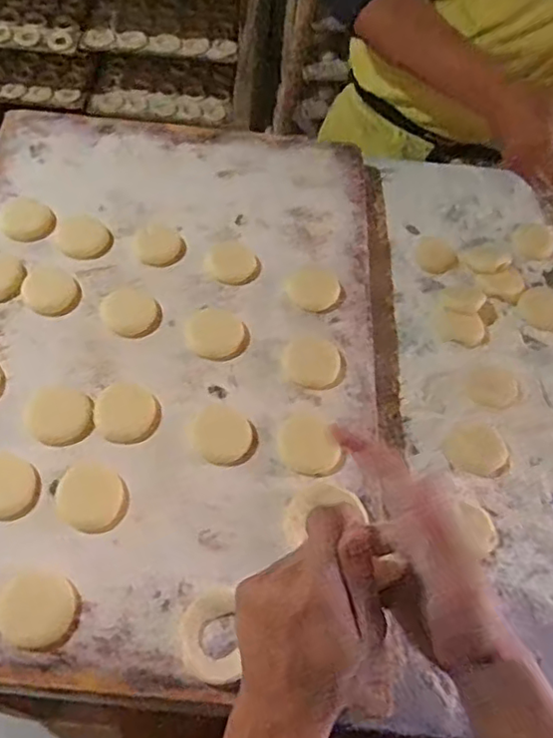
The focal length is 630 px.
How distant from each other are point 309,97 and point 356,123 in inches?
34.80

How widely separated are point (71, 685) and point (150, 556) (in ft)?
0.349

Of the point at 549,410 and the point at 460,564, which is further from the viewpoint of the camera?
the point at 549,410

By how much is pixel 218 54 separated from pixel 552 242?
1.276 metres

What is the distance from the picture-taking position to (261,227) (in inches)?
26.70

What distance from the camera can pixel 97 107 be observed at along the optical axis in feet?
5.866

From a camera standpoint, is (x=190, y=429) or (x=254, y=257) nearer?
(x=190, y=429)

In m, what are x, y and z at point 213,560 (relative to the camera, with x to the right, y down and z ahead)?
(-0.051, 0.153, 0.504)

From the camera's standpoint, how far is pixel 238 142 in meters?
0.736

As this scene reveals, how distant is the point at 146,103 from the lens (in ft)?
6.018

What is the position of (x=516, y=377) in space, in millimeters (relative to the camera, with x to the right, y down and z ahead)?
(242, 8, 670)

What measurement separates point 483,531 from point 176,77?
5.401ft

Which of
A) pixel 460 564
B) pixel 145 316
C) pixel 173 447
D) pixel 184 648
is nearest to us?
pixel 460 564

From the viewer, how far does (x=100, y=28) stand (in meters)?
1.670

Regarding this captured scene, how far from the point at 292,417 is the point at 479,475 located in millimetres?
189

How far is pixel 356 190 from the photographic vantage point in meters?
0.722

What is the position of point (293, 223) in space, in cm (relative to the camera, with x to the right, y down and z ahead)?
(1.7, -15.8, 68.7)

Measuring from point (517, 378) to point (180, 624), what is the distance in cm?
41.6

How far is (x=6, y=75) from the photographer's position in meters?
1.819

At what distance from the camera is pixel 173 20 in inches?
66.71

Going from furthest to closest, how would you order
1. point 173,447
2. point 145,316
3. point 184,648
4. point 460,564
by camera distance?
point 145,316
point 173,447
point 184,648
point 460,564

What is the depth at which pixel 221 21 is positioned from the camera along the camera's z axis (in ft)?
5.465

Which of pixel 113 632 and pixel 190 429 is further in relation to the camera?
pixel 190 429
